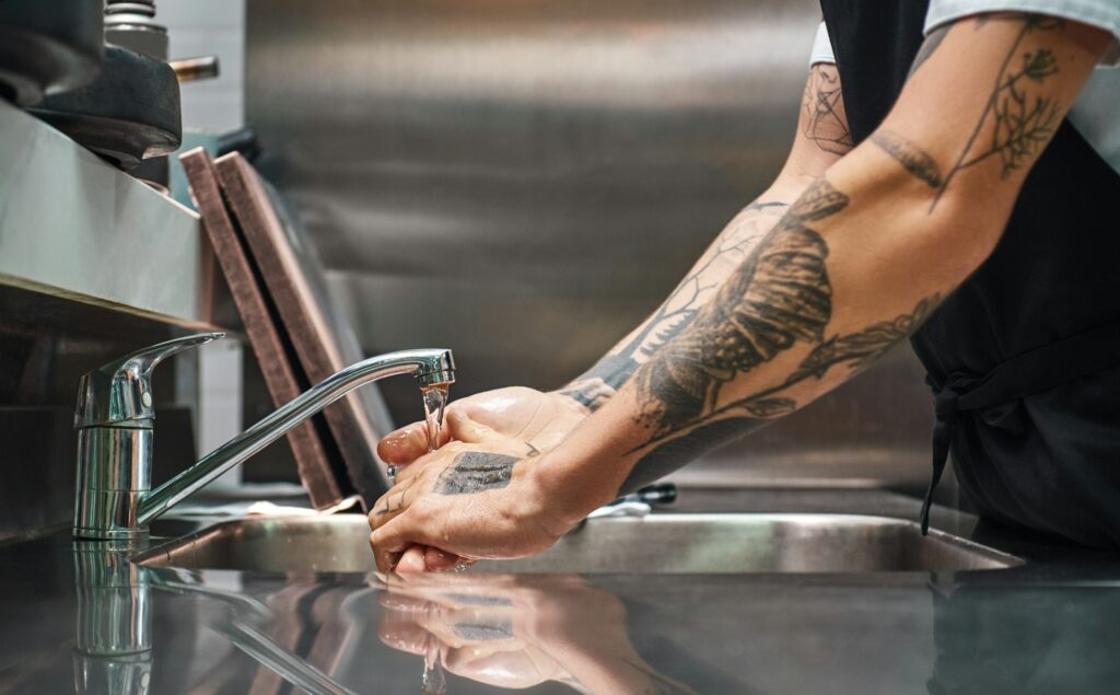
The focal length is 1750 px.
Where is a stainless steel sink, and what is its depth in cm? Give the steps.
Pixel: (606, 547)
Edge pixels: (142, 554), (1016, 560)
Apparent size = sqrt((1016 - 142)^2 + (560 - 554)^2) = 874 px
True size ≈ 65.2 cm
Distance from the camera = focal length * true size / apparent size = 1750 * 65.2 / 874 = 130.5 cm
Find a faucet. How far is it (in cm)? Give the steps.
Pixel: (135, 417)
Edge pixels: (78, 467), (447, 350)
Apparent size = sqrt((447 - 78)^2 + (467 - 350)^2) = 387 px
True size ≈ 23.8 cm
Distance from the camera = focal length * true size / apparent size = 1750 * 23.8 / 387 = 107.6 cm
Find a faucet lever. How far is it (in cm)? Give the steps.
Pixel: (127, 383)
Edge pixels: (74, 421), (224, 333)
Apparent size = sqrt((224 - 74)^2 + (421 - 333)^2) = 174 px
True size ≈ 10.6 cm
Distance from the camera = focal length * true size / apparent size = 1750 * 10.6 / 174 = 106.6 cm
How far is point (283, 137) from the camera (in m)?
1.717
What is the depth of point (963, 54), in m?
0.804
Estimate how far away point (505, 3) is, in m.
1.715
